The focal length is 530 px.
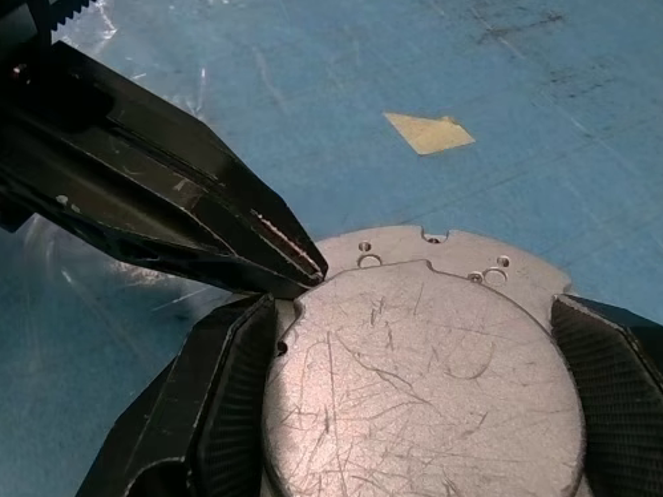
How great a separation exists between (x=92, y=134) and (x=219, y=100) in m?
0.124

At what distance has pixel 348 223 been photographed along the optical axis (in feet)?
0.581

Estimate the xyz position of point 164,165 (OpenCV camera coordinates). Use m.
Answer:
(-0.033, -0.016, 0.104)

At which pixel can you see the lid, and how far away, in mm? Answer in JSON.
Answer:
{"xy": [425, 409], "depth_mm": 84}

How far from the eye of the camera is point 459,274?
111 millimetres

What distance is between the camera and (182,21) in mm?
259

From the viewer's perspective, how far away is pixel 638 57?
0.240 meters

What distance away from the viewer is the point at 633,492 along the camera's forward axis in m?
0.070

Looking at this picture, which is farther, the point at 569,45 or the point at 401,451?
the point at 569,45

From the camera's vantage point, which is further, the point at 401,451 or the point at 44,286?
the point at 44,286

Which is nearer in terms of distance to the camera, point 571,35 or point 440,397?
point 440,397

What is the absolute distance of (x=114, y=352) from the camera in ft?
0.484

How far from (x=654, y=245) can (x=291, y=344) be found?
0.456ft

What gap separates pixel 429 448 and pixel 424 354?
0.017 m

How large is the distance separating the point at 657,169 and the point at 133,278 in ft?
0.623

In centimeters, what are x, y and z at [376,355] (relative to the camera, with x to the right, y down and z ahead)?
(0.8, 1.9, 9.2)

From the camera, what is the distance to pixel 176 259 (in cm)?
10.5

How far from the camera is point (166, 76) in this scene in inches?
9.09
